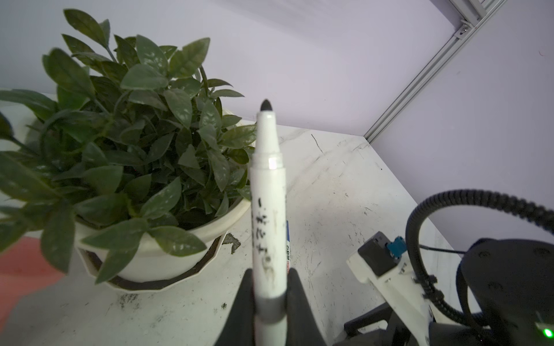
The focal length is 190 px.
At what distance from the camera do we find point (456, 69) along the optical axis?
0.543 m

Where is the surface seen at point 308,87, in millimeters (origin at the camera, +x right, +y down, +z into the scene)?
(94, -200, 500)

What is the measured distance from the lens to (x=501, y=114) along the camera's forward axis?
1.573ft

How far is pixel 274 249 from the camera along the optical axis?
6.5cm

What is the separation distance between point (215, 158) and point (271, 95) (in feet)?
1.299

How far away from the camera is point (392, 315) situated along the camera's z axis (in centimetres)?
20.7

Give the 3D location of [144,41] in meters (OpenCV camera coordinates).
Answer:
(-0.071, -0.067, 0.108)

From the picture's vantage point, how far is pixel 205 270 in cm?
24.4

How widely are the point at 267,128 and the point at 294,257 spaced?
0.279 m

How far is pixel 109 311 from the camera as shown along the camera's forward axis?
0.620 feet

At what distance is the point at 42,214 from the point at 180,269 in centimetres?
14.8

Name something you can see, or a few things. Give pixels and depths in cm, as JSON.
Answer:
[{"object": "white pen", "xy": [268, 210], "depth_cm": 6.4}]

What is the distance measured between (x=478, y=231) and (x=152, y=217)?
75.0 cm

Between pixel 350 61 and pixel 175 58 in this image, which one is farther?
pixel 350 61

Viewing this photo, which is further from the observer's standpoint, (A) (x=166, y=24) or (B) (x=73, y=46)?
(A) (x=166, y=24)

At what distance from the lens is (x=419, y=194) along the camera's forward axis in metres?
0.622

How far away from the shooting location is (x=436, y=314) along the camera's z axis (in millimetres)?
187

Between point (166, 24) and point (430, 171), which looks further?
point (430, 171)
